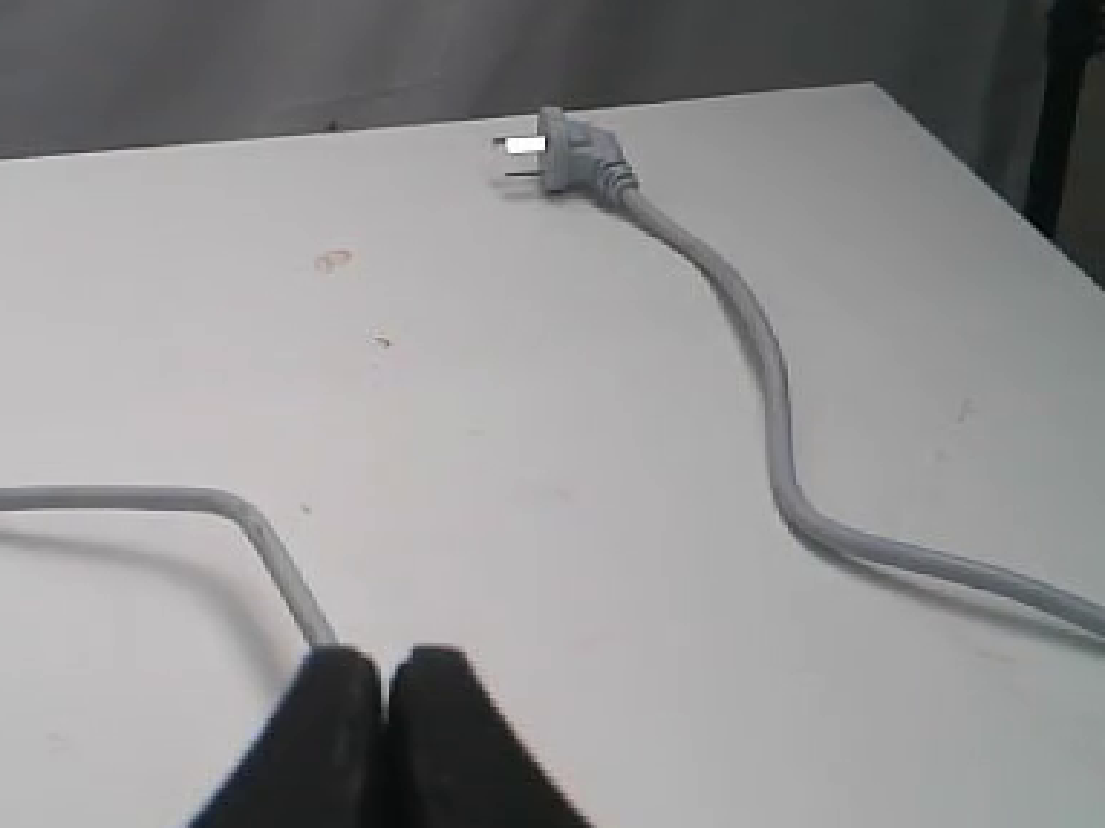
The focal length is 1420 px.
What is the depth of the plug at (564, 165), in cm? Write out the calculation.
Physical span ≈ 3.3 cm
Edges: (552, 195), (584, 121)
Span in the image = √((584 − 552)² + (195 − 121)²) = 81 px
Distance = focal length × physical span ÷ span in the image = 1420 × 3.3 ÷ 81 = 57.9 cm
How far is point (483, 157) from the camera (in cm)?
64.8
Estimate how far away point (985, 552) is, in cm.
40.8
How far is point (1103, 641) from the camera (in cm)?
37.6
